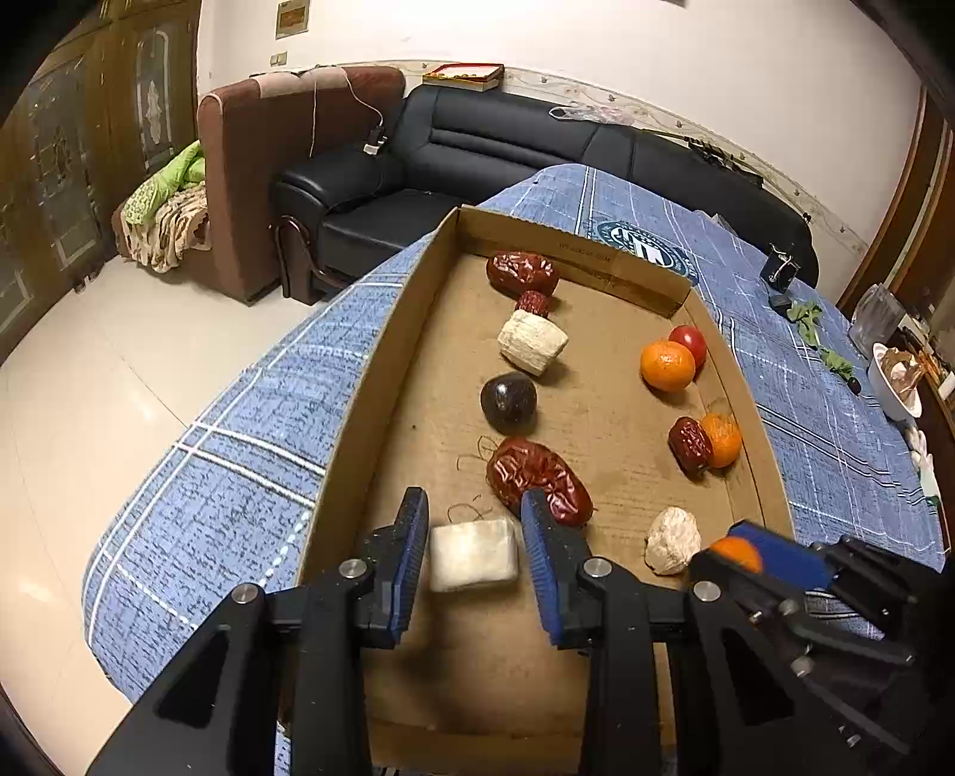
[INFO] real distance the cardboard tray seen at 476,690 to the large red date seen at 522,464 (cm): 8.7
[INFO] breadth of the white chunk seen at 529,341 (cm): 3.0
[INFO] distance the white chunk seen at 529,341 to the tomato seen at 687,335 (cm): 13.0
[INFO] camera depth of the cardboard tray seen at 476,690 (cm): 9.9
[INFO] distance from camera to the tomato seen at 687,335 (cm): 22.4
